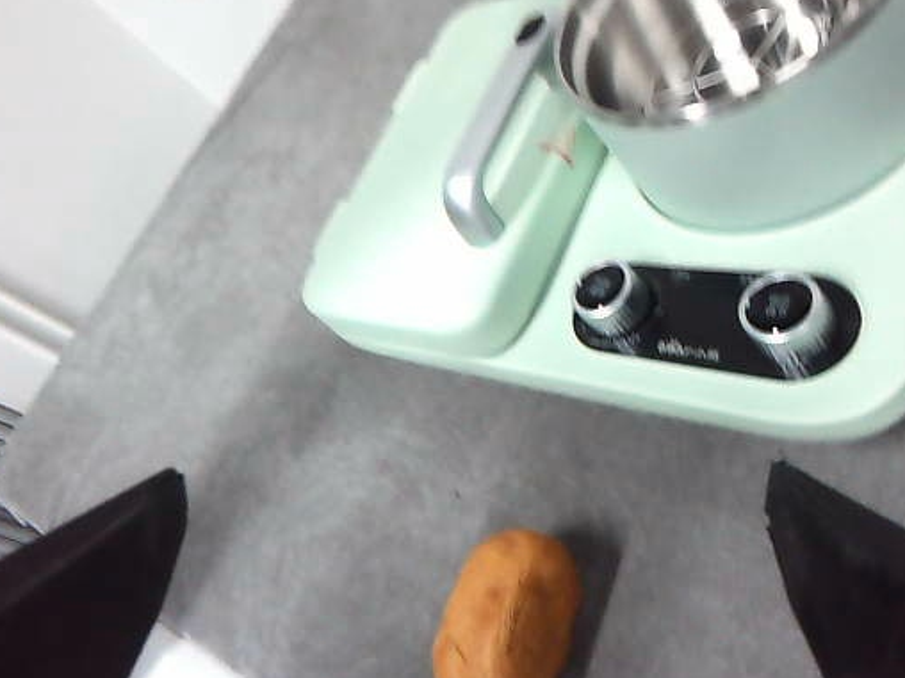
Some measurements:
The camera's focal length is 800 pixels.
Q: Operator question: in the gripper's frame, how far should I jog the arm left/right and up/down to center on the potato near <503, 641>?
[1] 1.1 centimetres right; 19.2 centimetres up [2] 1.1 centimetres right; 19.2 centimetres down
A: 2
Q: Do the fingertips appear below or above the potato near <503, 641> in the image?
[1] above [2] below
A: 1
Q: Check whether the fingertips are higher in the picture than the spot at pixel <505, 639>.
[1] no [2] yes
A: 2
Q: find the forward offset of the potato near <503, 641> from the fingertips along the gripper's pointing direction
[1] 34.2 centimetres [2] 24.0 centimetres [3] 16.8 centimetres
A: 3
